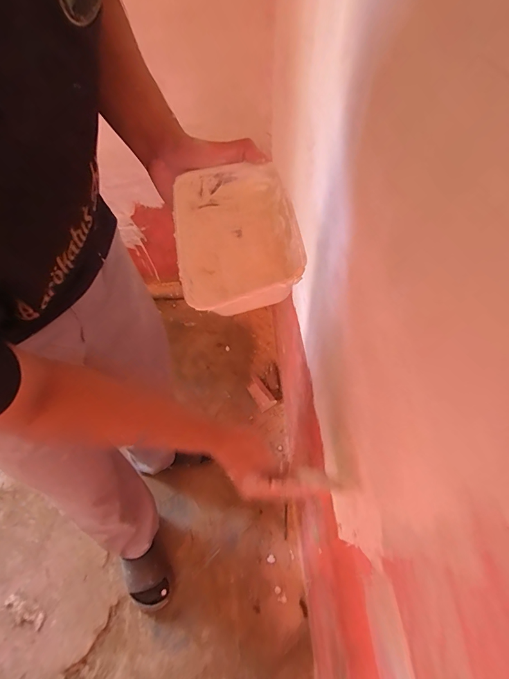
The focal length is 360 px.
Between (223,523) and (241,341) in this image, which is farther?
(241,341)

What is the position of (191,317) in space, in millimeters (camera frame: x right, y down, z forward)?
(-269, -92, 1531)

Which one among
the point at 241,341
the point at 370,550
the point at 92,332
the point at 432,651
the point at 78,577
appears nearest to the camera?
the point at 432,651

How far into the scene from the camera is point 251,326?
4.880ft

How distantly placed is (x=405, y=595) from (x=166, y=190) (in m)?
0.491

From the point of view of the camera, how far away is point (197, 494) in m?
1.112

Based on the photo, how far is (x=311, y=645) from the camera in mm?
913

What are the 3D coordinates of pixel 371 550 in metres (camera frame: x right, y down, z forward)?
(0.138, 0.251, 0.424)

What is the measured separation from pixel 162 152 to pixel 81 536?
1.100 m

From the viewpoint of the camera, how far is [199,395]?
1.328 m

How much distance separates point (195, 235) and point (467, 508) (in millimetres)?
351

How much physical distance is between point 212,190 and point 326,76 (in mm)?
240

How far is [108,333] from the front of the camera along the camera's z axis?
2.104 ft

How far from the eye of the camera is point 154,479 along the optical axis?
111.3cm

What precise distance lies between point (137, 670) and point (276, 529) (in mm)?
475

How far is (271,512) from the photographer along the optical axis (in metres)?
1.090

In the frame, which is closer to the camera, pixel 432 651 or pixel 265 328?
pixel 432 651

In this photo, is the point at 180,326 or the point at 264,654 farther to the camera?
the point at 180,326

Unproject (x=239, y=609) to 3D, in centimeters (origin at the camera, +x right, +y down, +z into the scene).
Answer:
(-4.1, 73.4, 96.9)

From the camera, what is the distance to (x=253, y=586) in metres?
0.999

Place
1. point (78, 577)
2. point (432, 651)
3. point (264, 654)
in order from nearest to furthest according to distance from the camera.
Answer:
point (432, 651) → point (264, 654) → point (78, 577)

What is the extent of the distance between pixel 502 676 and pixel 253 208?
438 mm

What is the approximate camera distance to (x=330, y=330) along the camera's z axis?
569 millimetres
